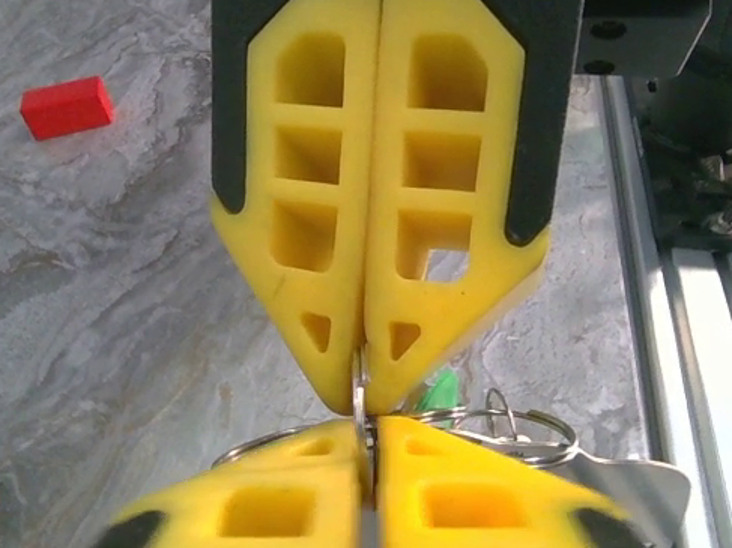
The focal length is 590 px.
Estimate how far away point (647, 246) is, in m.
0.34
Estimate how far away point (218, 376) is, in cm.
30.2
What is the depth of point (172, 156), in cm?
43.3
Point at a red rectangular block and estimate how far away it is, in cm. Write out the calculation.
Location: (77, 105)
Edges: (23, 118), (110, 98)
Apparent size = sqrt((110 - 23)**2 + (118 - 98)**2) = 89 px
Real size ~ 6.5 cm
Distance = focal length * real size / apparent size = 590 * 6.5 / 89 = 43.1 cm
